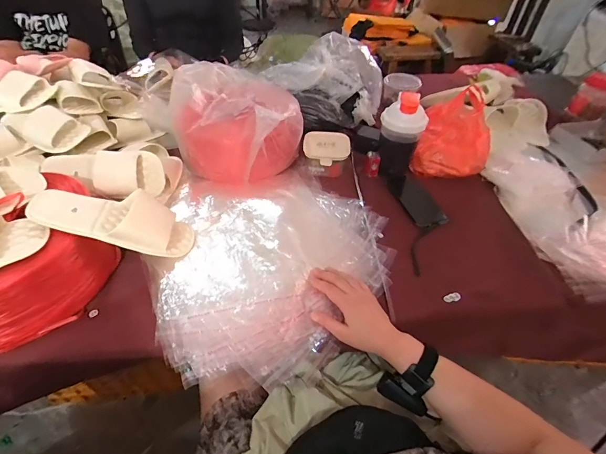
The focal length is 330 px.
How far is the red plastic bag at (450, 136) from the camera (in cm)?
82.5
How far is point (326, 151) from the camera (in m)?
0.783
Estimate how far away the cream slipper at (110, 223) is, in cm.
52.5
